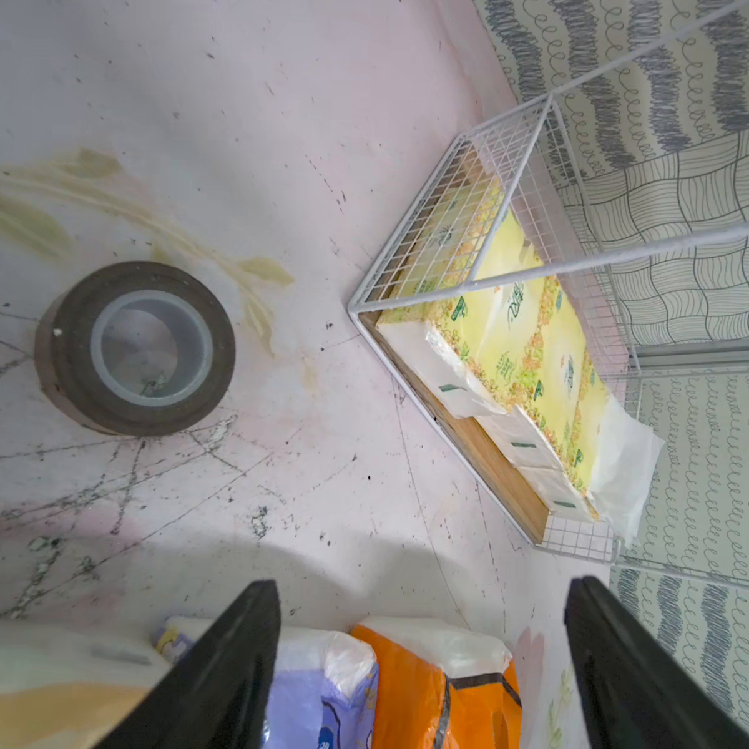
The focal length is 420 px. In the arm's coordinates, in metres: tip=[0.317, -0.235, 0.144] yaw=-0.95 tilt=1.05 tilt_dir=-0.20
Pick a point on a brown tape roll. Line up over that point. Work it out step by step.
Brown tape roll: at (133, 347)
Where the gripper would land: (179, 530)
Gap right in the image ≈ -0.026 m
Gap up in the image ≈ 0.067 m
Image right, in the arm's axes = (cos(yaw), sin(yaw)) = (cos(-0.95), sin(-0.95)) = (0.582, -0.813)
Image up, in the arm's axes = (-sin(yaw), cos(yaw)) = (0.813, 0.582)
Move = gap right · image right + gap up · image up = -0.026 · (0.582, -0.813) + 0.067 · (0.813, 0.582) = (0.039, 0.060) m
New position = tip + move = (0.317, -0.235) + (0.039, 0.060) = (0.356, -0.175) m
Length of the move = √(0.039² + 0.060²) = 0.072 m
Already lined up (within 0.02 m)? 0.072 ≥ 0.02, so no
